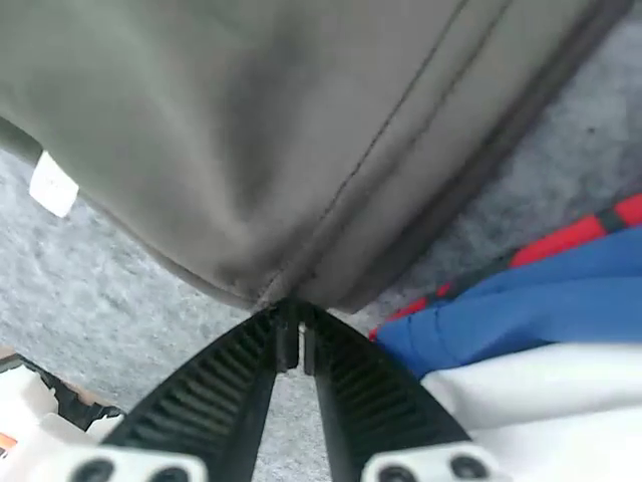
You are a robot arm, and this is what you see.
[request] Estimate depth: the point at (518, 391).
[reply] Approx. 9.3 cm.
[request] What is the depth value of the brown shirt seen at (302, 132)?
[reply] Approx. 11.1 cm.
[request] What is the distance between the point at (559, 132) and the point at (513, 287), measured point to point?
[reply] Approx. 3.5 cm.
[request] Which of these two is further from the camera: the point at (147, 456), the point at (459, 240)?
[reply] The point at (459, 240).
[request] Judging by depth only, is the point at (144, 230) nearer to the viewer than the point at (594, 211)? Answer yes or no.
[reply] No.
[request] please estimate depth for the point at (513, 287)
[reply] Approx. 10.2 cm.
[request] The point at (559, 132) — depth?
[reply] Approx. 9.5 cm.
